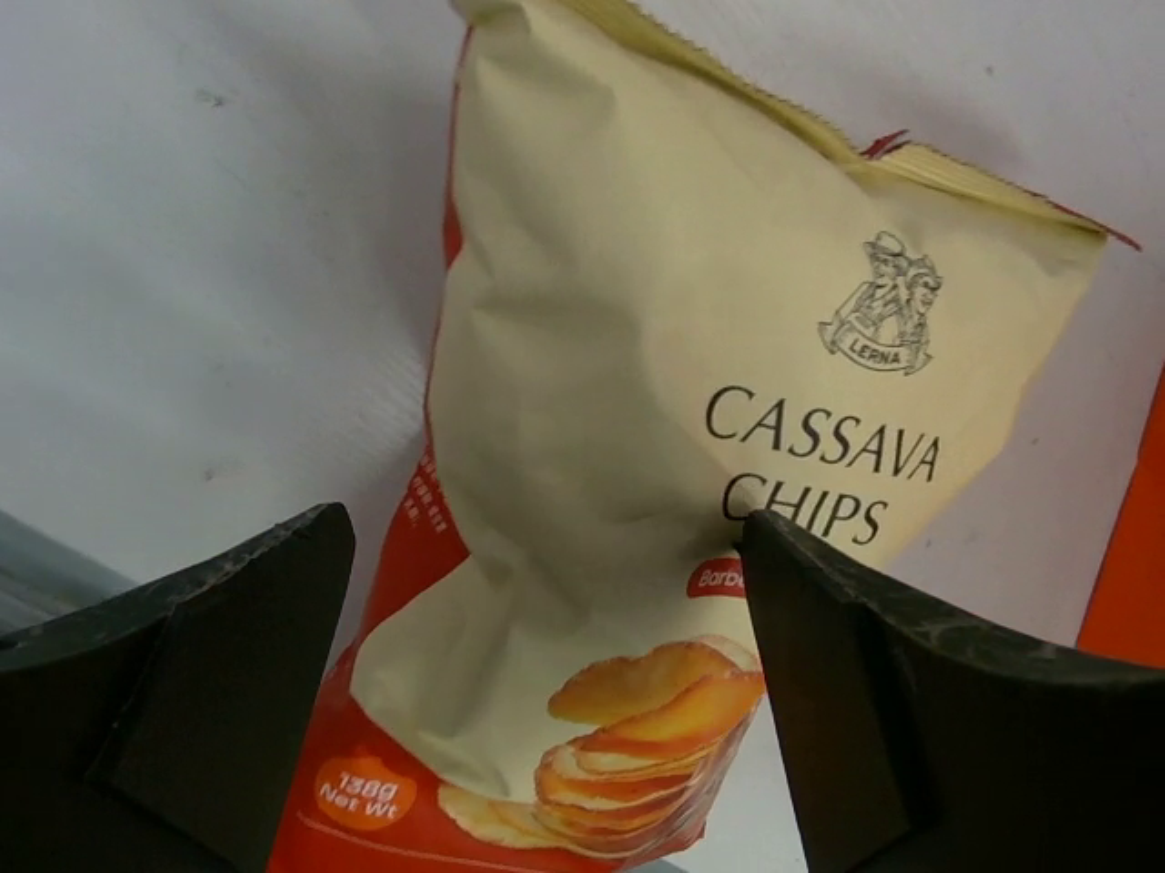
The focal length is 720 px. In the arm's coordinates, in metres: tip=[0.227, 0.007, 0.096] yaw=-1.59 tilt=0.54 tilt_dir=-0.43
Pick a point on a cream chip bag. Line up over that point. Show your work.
Cream chip bag: at (718, 313)
Spot straight below the gripper: (542, 523)
Gap right in the picture ≈ 0.030 m
Gap up in the picture ≈ 0.045 m
Picture right, in the arm's axes = (cos(yaw), sin(yaw)) = (cos(-1.59), sin(-1.59)) = (-0.019, -1.000)
Picture up, in the arm's axes = (-sin(yaw), cos(yaw)) = (1.000, -0.019)
Move = gap right * picture right + gap up * picture up = 0.030 * (-0.019, -1.000) + 0.045 * (1.000, -0.019) = (0.044, -0.031) m
Target = tip + move = (0.227, 0.007) + (0.044, -0.031) = (0.271, -0.024) m
Distance to move = sqrt(0.044^2 + (-0.031)^2) = 0.054 m
Lined up already (within 0.02 m)? 0.054 >= 0.02, so no
